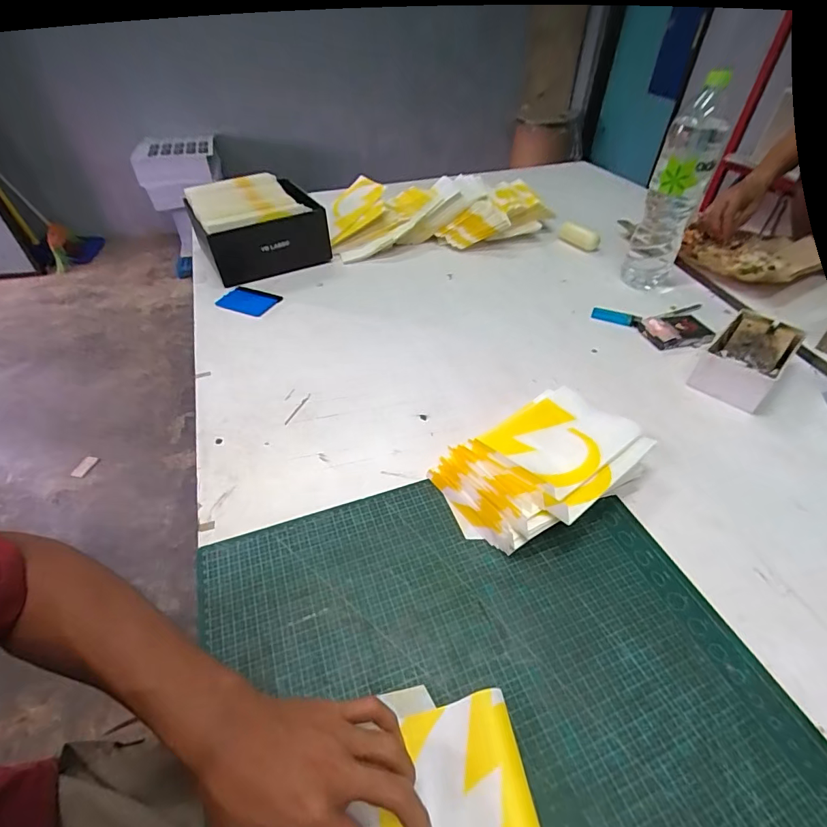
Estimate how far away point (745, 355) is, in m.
0.587
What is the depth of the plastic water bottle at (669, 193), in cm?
71.0
